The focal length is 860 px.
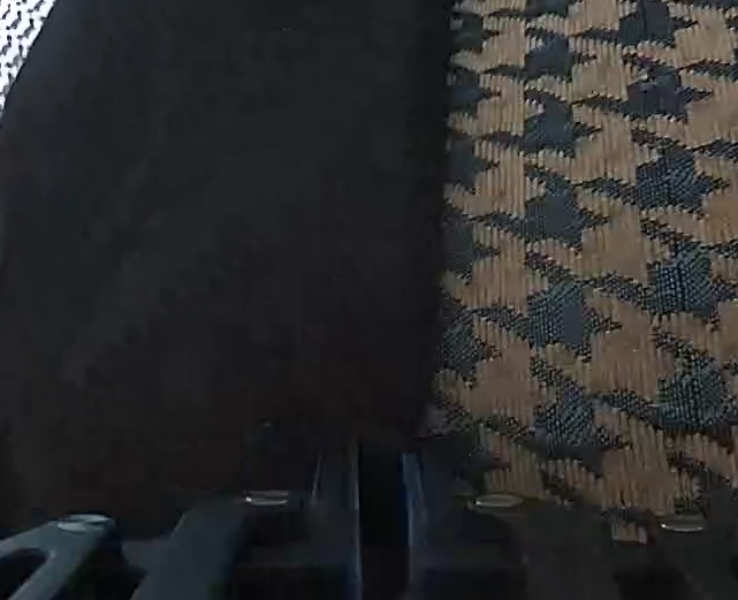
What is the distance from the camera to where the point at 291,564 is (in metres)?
0.090

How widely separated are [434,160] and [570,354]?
0.194ft

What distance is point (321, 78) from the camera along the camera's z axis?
0.210 m

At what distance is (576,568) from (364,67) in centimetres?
15.0

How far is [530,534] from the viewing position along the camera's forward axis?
0.296 ft

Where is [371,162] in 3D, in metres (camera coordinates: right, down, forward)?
(0.001, -0.030, 0.189)

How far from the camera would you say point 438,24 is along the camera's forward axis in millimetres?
199

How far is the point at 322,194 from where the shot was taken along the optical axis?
0.192 m

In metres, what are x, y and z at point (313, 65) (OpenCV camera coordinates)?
(-0.014, -0.060, 0.215)

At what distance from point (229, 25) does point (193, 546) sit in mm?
196

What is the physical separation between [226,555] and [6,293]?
0.210 meters

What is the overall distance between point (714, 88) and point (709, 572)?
0.097 m

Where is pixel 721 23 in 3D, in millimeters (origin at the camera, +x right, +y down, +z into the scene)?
(68, -52, 148)

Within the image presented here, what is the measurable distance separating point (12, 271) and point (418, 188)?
0.157m

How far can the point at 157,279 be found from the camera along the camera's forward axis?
0.713 ft

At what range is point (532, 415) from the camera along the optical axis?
142mm

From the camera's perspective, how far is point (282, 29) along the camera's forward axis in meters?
0.230

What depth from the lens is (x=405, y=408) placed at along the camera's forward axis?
0.162 meters
